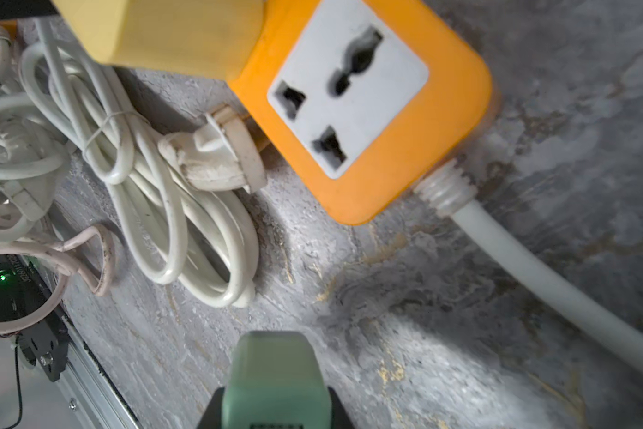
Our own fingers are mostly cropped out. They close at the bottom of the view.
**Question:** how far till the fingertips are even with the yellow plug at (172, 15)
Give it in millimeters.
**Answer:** about 20 mm

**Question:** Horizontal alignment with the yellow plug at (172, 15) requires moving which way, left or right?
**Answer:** left

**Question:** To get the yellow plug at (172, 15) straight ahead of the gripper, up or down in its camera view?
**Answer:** up

